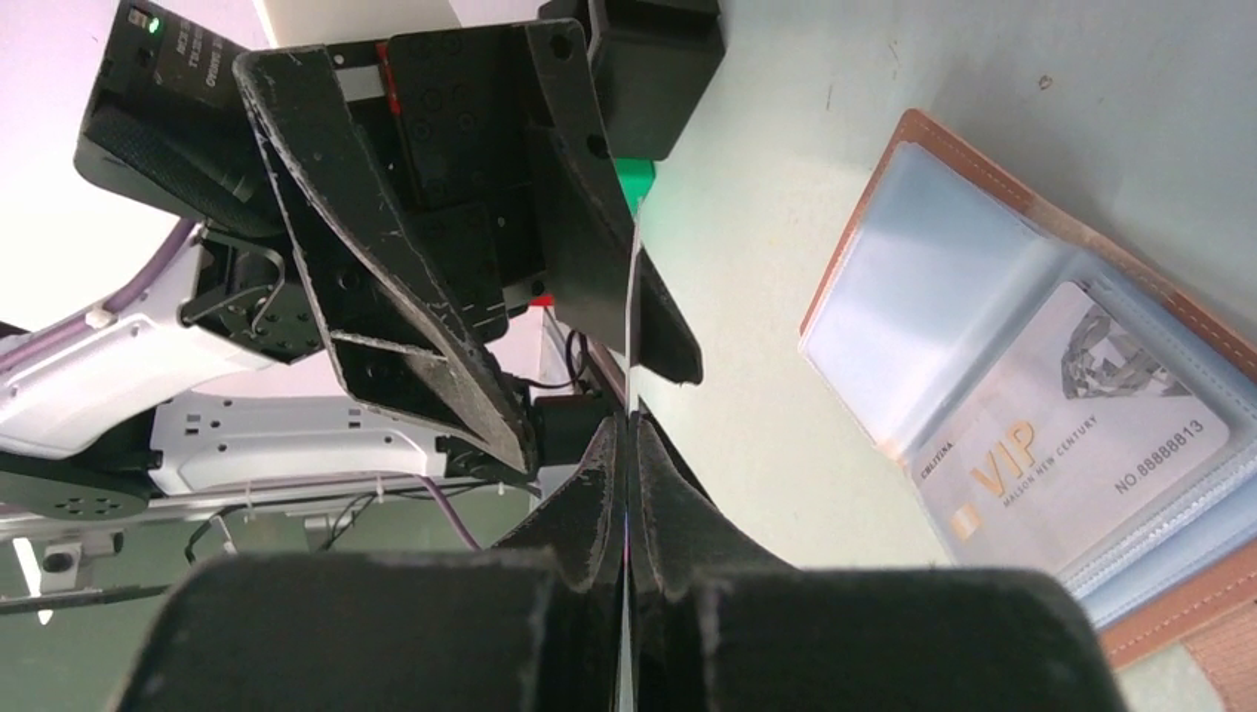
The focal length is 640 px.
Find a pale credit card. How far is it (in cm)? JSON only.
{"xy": [1079, 430], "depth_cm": 16.3}
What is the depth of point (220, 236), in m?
0.26
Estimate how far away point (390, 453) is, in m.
0.48
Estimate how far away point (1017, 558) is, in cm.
18.0
